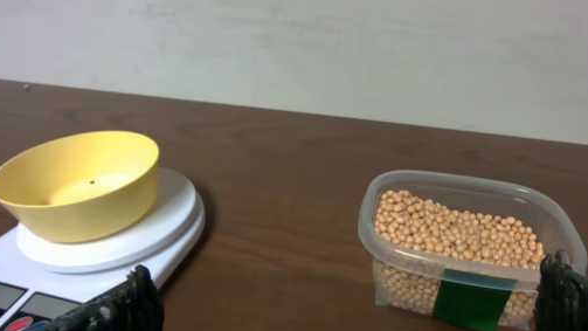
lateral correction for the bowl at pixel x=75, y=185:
left by 0.24 m
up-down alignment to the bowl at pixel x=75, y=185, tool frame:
down by 0.08 m
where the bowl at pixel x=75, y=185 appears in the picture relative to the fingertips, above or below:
above
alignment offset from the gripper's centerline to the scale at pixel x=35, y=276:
left by 0.23 m; down by 0.12 m
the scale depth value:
0.28 m
